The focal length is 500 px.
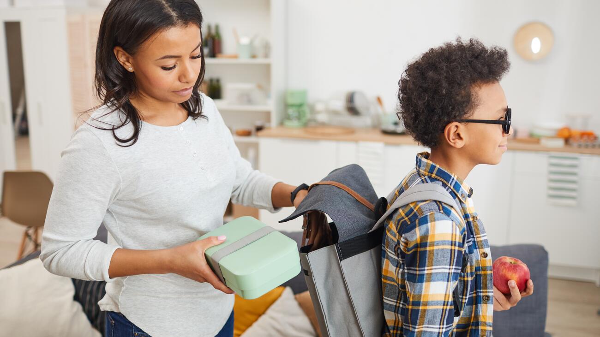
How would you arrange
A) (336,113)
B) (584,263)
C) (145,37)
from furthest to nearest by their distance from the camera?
(336,113) > (584,263) > (145,37)

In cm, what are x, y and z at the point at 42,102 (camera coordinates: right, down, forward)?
(-234, -60, 450)

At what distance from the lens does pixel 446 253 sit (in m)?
1.01

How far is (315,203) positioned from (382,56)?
10.2 feet

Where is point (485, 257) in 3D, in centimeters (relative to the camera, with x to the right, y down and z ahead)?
(42, 20, 111)

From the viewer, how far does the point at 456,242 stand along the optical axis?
1018 mm

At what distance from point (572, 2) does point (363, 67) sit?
5.10 ft

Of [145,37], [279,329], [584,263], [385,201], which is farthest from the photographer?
[584,263]

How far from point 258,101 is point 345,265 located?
3.14m

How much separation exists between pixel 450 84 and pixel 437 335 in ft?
1.82

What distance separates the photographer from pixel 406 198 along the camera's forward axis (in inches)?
41.7

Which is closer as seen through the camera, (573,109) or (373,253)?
(373,253)

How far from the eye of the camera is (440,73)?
1139 mm

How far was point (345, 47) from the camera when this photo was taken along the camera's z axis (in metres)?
4.01

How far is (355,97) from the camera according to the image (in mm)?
3945

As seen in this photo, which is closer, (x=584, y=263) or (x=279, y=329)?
(x=279, y=329)

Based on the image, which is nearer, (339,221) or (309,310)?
(339,221)

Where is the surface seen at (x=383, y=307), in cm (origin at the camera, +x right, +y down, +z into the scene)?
(19, 32, 114)

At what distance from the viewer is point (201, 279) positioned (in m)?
1.03

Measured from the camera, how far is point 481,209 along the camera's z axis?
353 cm

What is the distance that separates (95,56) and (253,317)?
140 centimetres

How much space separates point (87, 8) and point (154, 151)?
160 inches

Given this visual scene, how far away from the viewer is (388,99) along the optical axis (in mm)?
4016
